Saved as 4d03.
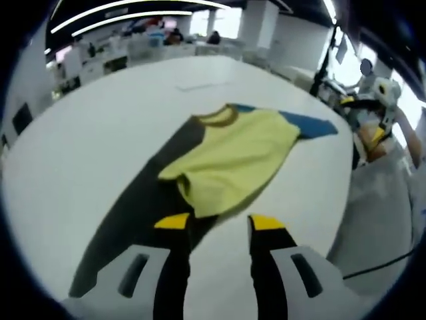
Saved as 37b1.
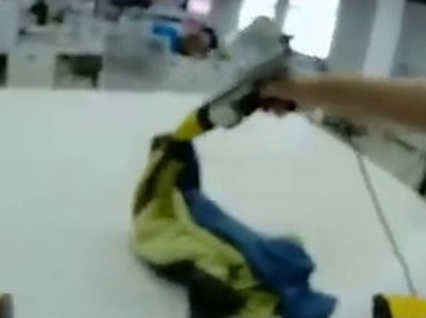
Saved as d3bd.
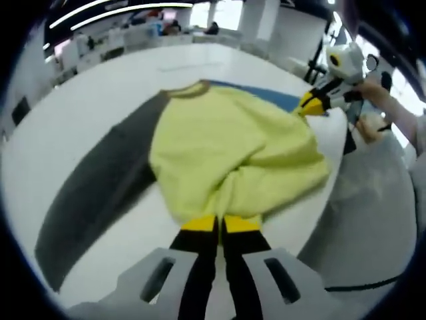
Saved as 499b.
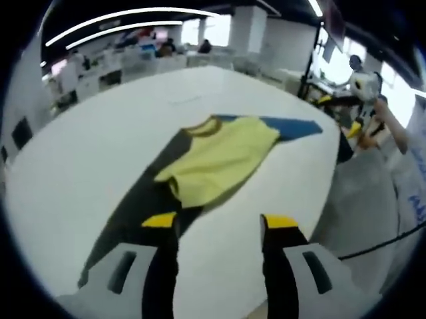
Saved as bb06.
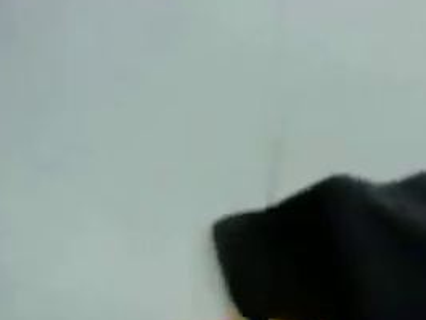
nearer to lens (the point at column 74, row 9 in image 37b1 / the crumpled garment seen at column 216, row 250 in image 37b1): The crumpled garment seen at column 216, row 250 in image 37b1.
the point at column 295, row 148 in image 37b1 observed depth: 0.94m.
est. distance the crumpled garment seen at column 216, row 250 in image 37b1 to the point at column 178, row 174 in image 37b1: 0.14m.
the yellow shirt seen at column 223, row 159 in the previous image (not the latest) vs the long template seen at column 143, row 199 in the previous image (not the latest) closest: The long template.
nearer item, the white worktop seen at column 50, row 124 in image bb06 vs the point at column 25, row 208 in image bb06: The point at column 25, row 208 in image bb06.
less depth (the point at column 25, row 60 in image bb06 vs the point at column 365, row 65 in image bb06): The point at column 365, row 65 in image bb06.
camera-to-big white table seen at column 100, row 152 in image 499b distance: 0.28m.
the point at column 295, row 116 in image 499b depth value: 0.54m.
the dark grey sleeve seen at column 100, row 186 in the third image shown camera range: 0.14m.
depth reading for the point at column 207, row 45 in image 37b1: 2.76m.
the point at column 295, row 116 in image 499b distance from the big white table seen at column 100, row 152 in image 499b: 0.73m.
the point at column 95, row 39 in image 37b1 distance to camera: 2.10m.
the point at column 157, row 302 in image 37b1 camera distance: 0.34m.
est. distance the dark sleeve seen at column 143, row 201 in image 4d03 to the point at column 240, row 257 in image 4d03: 0.15m.
